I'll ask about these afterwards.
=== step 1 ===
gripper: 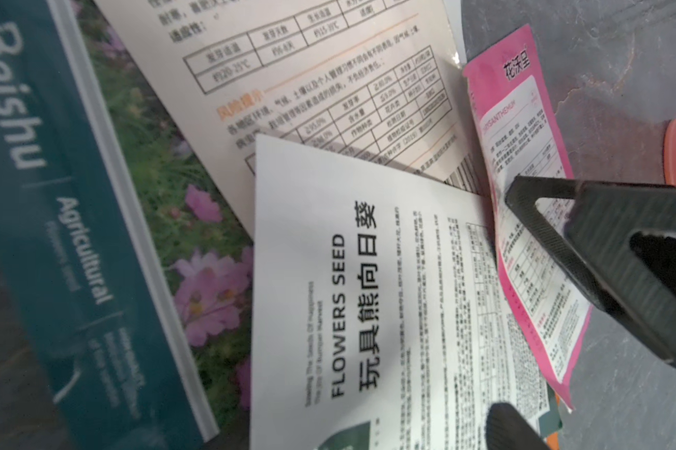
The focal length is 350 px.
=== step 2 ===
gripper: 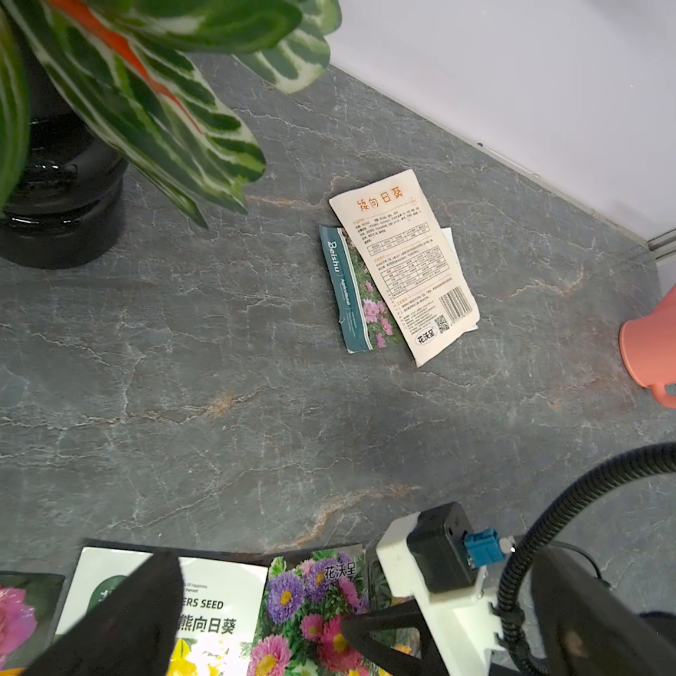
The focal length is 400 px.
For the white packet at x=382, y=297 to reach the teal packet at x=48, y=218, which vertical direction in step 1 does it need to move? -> up
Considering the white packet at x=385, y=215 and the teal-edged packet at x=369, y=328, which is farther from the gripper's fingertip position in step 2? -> the white packet
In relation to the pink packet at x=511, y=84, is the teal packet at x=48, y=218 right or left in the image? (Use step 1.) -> left
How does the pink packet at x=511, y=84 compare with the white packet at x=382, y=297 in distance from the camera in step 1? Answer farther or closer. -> farther
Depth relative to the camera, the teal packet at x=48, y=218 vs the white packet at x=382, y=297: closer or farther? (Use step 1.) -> closer
